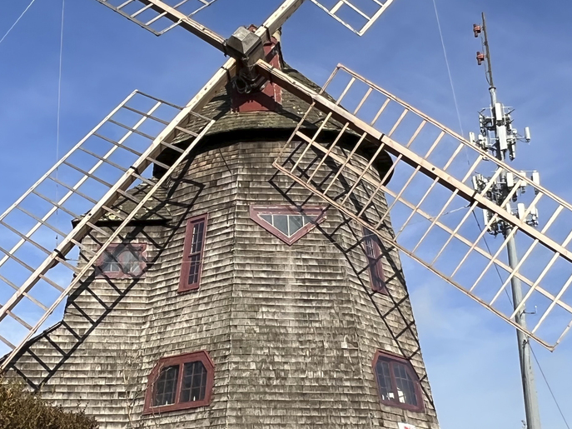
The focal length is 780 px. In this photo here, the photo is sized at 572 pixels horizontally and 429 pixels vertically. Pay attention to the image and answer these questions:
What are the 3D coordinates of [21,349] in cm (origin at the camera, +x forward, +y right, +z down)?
(1613, -537, 273)

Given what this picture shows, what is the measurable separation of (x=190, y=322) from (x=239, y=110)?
533 centimetres

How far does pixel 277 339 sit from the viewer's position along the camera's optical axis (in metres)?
15.1

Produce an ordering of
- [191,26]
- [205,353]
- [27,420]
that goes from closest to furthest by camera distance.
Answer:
[27,420] < [205,353] < [191,26]

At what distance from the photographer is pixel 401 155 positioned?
16981 millimetres

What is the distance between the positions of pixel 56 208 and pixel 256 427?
268 inches

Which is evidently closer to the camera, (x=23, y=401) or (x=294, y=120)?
(x=23, y=401)

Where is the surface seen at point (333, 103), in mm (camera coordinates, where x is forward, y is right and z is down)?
(17381, 1064, -2478)

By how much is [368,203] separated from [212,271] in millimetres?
3746

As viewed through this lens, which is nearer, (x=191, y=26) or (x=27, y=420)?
(x=27, y=420)

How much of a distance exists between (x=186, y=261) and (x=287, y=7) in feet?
21.1

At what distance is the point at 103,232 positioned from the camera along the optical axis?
1765 centimetres

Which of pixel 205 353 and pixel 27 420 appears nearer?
pixel 27 420

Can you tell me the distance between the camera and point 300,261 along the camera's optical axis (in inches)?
631

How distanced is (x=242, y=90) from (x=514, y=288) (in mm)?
7650

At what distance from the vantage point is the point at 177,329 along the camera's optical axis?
1615 cm

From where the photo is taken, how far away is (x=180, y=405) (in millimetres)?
15216

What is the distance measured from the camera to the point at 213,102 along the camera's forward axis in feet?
61.2

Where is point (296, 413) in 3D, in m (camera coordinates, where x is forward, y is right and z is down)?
(14.45, 0.20, 3.62)

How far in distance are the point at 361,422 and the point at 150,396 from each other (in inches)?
170

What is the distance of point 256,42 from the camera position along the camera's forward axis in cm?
1762

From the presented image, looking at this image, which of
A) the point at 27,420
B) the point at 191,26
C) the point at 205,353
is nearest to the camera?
the point at 27,420

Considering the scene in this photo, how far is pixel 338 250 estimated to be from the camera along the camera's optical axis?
53.8 feet
